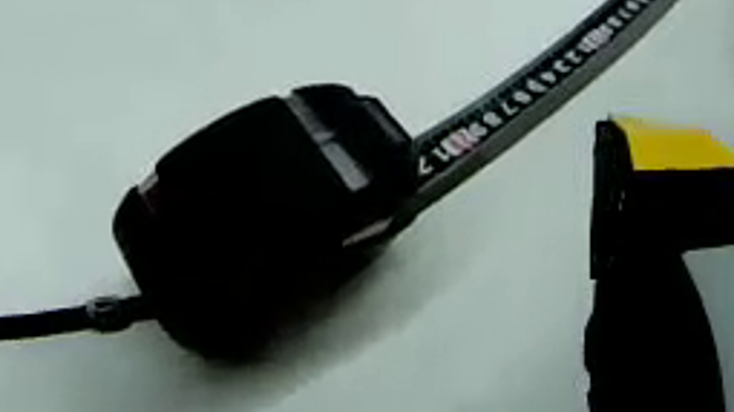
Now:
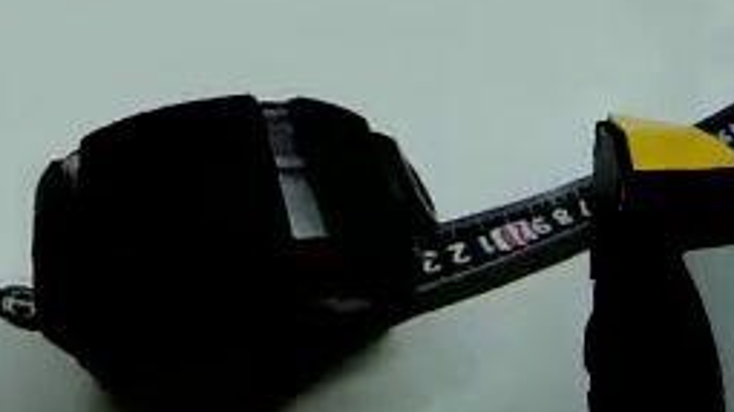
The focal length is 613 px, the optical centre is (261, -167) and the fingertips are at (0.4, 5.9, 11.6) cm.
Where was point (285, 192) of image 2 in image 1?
[330, 158]
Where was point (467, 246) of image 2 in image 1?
[427, 157]
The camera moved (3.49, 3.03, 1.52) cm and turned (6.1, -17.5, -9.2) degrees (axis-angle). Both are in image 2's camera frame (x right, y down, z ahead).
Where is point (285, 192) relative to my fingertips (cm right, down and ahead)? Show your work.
Same point in image 1: (330, 158)
Lens distortion: significant, but it mostly cancels in the depth
With the camera's turn undone = (330, 158) rotated by (-6.1, 17.5, 9.2) degrees = (475, 301)
Disparity in x = 475 - 285 = 190 px
Pixels from centre = 475 - 261 = 214 px
Depth = (focal length * move right - pixels from centre * move ahead) / disparity = (613 * 3.49 - 214 * 1.52) / 190 = (2139.37 - 325.28) / 190 = 1814.09 / 190 = 9.5 cm
Right of the camera ≈ 0.4 cm
Down from the camera ≈ 6.3 cm
Offset = (right, down, depth) - fingertips = (0.4, 6.3, 9.5) - (0.4, 5.9, 11.6) = (0.0, 0.4, -2.1) cm
Between the fingers? yes
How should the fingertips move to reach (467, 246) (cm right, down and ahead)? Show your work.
Same point in image 1: (427, 157)
Lens distortion: too large to triangulate
Estimated depth ≈ 14.6 cm
Right of the camera ≈ 6.2 cm
Down from the camera ≈ 12.4 cm
Offset = (right, down, depth) - fingertips = (6.2, 12.4, 14.6) - (0.4, 5.9, 11.6) = (5.8, 6.5, 3.0) cm
Between the fingers? no
